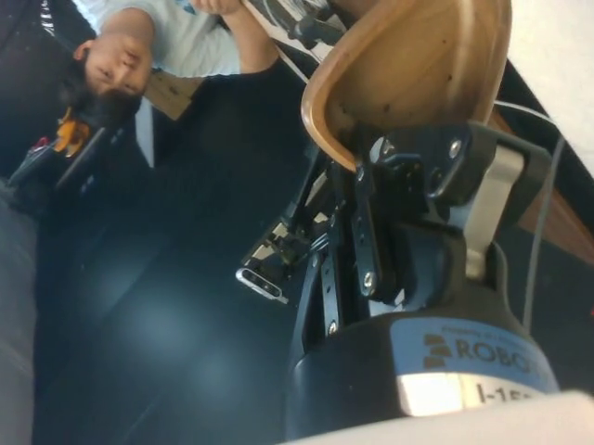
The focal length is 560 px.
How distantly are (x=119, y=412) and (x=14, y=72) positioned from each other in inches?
90.38

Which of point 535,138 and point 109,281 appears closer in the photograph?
point 535,138

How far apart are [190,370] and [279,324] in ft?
1.344

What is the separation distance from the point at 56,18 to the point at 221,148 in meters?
1.016

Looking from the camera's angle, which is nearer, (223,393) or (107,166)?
(223,393)

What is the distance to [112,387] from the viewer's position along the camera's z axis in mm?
2173

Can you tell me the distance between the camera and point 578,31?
41.6cm

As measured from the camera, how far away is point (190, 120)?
2.860 meters

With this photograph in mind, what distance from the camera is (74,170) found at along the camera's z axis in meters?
3.510

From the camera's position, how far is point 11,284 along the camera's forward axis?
2885 mm

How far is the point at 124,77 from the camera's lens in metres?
1.374

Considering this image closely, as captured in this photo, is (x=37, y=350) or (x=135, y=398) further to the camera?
(x=37, y=350)

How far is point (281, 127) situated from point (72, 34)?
90.9 cm

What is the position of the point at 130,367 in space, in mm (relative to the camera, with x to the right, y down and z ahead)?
(-650, 520, 2178)

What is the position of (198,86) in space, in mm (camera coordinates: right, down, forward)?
(-517, -742, 2880)

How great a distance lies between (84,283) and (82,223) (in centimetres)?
48.7

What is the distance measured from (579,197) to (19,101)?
132.87 inches

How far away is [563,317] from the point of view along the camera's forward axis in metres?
1.140

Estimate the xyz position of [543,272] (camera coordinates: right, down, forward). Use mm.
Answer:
(516, 85, 1206)

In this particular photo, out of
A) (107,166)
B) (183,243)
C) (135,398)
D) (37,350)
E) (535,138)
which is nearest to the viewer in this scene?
(535,138)

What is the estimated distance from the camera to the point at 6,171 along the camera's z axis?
3.509 meters

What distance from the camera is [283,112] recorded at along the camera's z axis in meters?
2.360

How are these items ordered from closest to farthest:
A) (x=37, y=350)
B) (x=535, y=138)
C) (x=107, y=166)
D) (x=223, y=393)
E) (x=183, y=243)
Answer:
(x=535, y=138) → (x=223, y=393) → (x=183, y=243) → (x=37, y=350) → (x=107, y=166)
